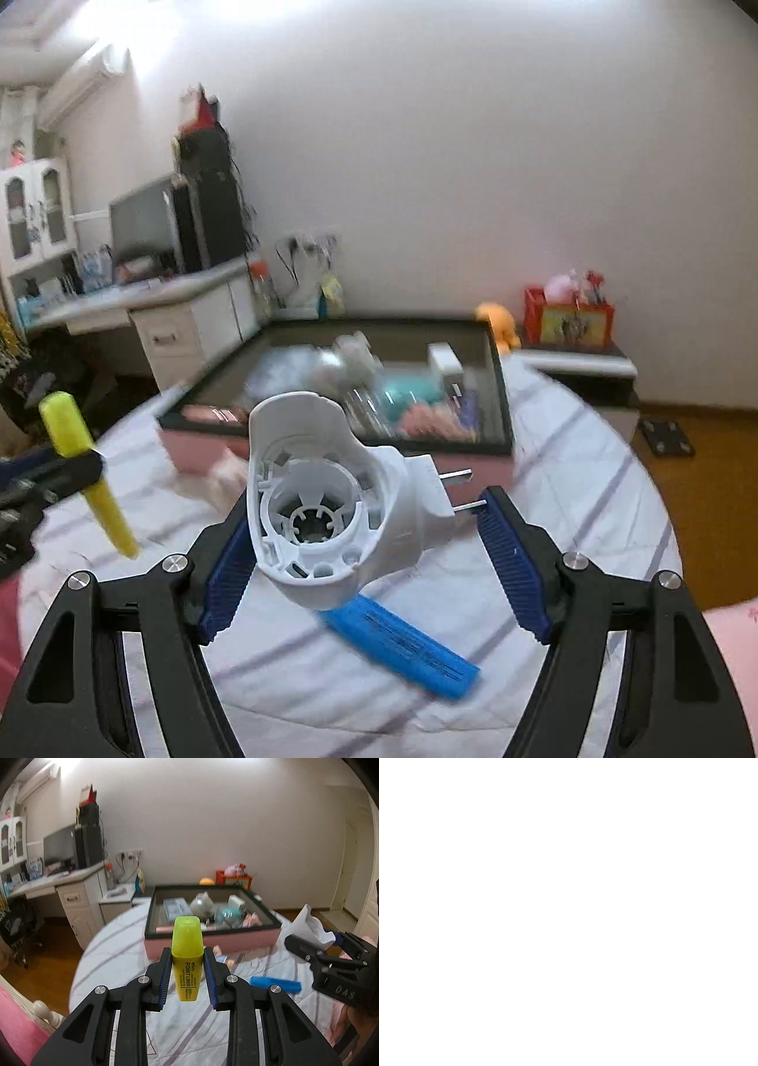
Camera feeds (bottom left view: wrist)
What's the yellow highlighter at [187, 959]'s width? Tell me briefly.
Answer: Around 2.3 cm, I'd say.
